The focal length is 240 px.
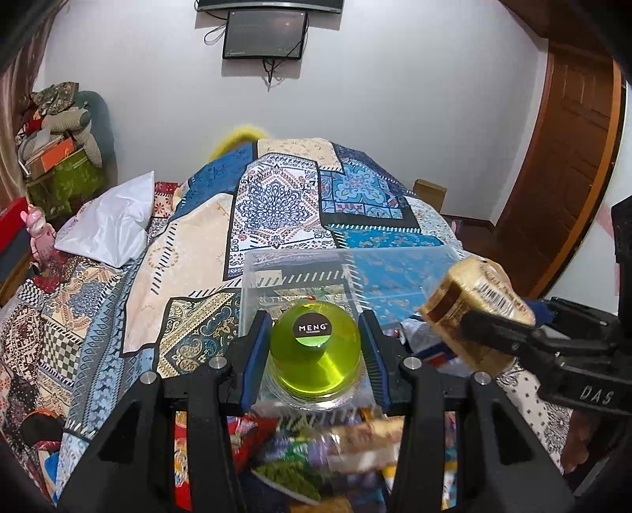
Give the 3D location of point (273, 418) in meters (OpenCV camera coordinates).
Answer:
(-0.038, 0.146, 0.179)

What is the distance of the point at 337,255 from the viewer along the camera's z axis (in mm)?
348

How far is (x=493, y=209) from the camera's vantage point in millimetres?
1793

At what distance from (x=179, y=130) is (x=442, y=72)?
1.603 meters

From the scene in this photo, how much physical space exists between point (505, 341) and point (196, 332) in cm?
28.6

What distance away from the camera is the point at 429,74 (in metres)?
1.032

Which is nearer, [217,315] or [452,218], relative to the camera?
[217,315]

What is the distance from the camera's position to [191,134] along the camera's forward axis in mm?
1112

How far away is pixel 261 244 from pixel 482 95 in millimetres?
1796

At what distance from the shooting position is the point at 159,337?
230 millimetres

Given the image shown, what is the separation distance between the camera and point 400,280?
0.336 metres

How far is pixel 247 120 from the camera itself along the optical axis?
3.732 ft

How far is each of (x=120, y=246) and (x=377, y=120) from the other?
4.536 feet

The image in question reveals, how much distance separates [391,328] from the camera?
268mm

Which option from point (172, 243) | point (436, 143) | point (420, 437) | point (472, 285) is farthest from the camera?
point (436, 143)

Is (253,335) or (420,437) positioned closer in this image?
(420,437)

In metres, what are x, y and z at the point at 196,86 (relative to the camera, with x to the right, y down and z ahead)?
(-0.641, -0.897, 0.940)
